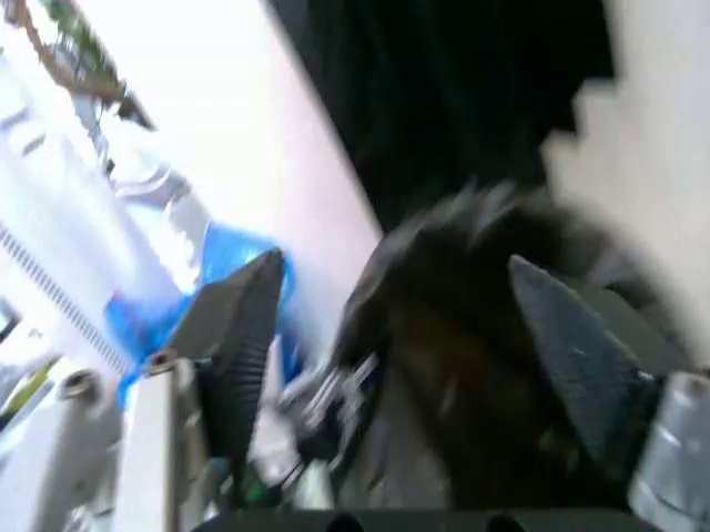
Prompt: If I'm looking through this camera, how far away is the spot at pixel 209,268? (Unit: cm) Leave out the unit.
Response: 75.0

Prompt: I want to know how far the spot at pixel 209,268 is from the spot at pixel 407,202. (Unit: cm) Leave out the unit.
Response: 47.4

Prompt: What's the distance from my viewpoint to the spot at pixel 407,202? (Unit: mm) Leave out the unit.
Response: 462

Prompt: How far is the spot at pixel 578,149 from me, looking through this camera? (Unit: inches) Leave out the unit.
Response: 16.4

